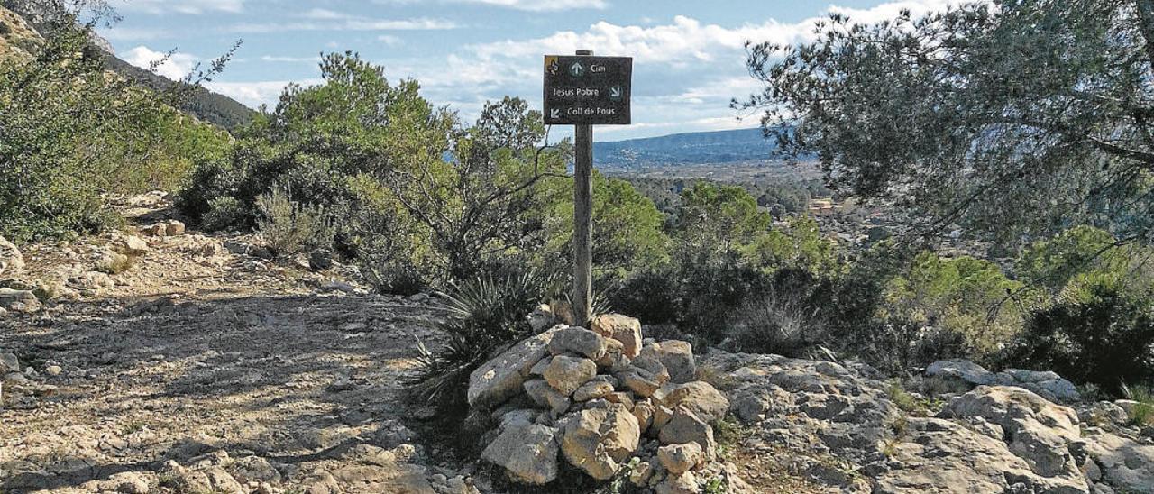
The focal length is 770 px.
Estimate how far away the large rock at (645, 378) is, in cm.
533.6
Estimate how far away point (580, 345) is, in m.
5.383
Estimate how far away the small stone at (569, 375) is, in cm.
510.5
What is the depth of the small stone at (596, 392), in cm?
504.3
